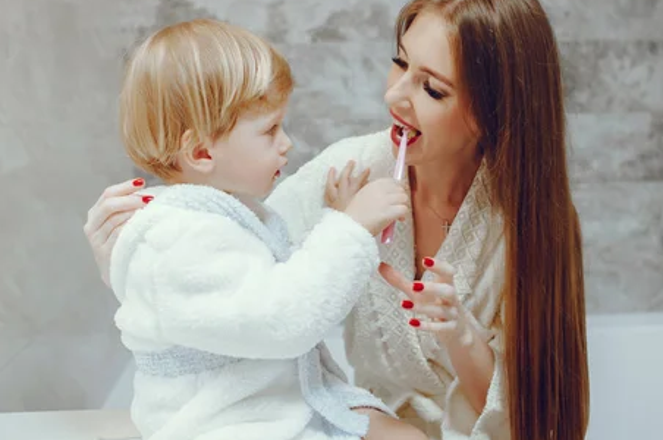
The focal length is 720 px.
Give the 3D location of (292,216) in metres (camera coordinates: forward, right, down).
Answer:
(1.14, -0.06, -0.01)

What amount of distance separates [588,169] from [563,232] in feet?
3.29

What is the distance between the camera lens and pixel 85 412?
1080 millimetres

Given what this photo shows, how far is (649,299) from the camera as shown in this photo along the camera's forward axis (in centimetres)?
210

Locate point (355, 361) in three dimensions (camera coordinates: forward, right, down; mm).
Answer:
(1267, 43, 249)

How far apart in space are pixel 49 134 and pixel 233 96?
0.61m

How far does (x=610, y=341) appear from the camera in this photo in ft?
6.62

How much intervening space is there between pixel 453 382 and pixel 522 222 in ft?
0.96

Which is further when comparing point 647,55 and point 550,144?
point 647,55

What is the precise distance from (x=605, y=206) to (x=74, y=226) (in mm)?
1404

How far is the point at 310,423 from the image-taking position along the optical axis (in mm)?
818

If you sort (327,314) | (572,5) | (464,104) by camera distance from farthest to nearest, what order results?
(572,5) → (464,104) → (327,314)

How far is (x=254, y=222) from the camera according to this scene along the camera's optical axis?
0.85m

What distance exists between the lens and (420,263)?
1204 mm

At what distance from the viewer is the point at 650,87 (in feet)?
6.37

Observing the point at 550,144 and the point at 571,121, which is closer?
the point at 550,144

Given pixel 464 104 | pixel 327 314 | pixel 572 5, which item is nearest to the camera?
pixel 327 314

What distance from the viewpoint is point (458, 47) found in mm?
982

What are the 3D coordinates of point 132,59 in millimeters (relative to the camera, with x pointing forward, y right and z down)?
(836, -227, -184)

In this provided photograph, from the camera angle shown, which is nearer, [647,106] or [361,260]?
[361,260]

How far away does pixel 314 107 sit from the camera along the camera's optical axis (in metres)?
1.93

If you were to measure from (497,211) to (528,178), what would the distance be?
10cm

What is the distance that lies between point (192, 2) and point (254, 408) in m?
1.35
